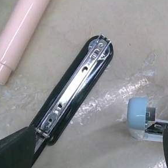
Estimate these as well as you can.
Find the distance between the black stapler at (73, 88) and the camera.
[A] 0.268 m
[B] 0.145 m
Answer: [A] 0.268 m
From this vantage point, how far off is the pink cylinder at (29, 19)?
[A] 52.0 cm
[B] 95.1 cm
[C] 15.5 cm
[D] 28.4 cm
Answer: [D] 28.4 cm
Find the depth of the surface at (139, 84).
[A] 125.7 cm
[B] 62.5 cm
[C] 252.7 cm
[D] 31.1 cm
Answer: [D] 31.1 cm
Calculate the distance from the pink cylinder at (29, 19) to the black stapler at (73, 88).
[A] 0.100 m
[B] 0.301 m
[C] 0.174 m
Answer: [A] 0.100 m
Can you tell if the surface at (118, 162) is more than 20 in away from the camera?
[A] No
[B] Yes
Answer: [A] No
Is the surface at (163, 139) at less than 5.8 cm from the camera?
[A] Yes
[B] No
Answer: [B] No
